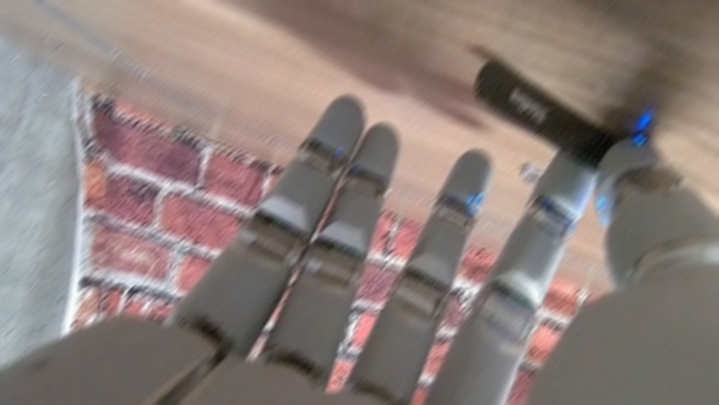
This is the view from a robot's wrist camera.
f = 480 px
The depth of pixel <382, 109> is 20.7 cm.
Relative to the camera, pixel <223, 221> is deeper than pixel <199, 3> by 55.3 cm.
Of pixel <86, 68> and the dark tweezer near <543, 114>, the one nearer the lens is the dark tweezer near <543, 114>.
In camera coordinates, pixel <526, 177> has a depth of 19.9 cm.
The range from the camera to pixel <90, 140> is 65.0 cm.
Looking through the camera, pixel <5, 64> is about 54.0 cm away.
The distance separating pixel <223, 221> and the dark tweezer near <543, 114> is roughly 65.5 cm.
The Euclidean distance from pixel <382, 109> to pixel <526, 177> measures 6.5 cm.
